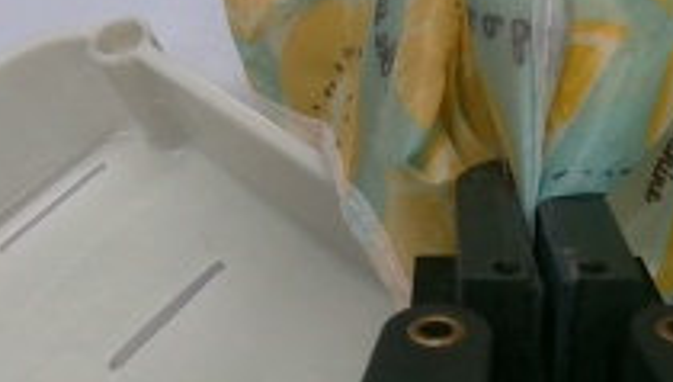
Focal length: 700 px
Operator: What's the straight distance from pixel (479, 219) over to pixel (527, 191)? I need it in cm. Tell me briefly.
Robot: Going straight from pixel (479, 219) to pixel (527, 191) covers 0.9 centimetres.
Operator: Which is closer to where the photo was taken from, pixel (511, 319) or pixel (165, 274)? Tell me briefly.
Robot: Of pixel (511, 319) and pixel (165, 274), the shallower in depth is pixel (511, 319).
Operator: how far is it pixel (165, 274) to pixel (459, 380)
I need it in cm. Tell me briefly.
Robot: The 3D distance between pixel (165, 274) and pixel (459, 380) comes to 13.5 centimetres.
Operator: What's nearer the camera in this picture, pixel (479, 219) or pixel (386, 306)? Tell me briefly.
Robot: Out of pixel (479, 219) and pixel (386, 306), closest to the camera is pixel (479, 219).
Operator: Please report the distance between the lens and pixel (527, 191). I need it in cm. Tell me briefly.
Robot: From the viewpoint of this photo, pixel (527, 191) is 9.1 centimetres away.
